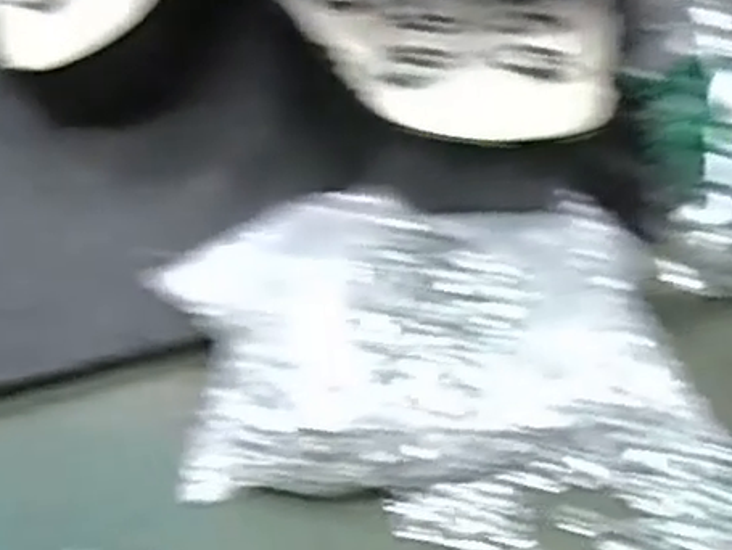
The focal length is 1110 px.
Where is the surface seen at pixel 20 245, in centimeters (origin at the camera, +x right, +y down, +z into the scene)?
(-21.3, -1.8, 67.1)

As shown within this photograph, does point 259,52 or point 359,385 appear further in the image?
point 259,52

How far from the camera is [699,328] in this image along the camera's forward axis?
0.627 m

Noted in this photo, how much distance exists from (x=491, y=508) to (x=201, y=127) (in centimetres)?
31.9

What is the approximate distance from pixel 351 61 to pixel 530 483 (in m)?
0.250

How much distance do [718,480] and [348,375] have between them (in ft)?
0.591

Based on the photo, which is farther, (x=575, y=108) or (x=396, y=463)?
(x=575, y=108)

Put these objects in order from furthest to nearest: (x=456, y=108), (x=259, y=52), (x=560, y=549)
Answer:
1. (x=259, y=52)
2. (x=456, y=108)
3. (x=560, y=549)

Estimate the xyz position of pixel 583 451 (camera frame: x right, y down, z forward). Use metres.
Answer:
(0.103, 0.084, 0.534)

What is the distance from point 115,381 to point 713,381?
0.320m

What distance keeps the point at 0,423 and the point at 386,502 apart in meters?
0.195

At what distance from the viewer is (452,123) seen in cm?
59.0

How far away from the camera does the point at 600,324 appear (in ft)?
1.816

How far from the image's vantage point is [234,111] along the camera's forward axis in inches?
27.59

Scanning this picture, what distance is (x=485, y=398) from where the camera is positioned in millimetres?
528

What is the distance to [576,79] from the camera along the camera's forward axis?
62.6 cm

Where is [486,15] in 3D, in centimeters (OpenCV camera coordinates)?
(6.8, -14.8, 64.0)

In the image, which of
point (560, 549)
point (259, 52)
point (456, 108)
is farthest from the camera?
point (259, 52)

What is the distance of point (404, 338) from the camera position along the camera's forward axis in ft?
1.866

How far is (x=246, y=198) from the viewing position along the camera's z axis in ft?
2.175

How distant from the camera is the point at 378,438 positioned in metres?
0.513

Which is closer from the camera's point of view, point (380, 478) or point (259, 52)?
point (380, 478)

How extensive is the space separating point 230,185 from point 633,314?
25.1 cm
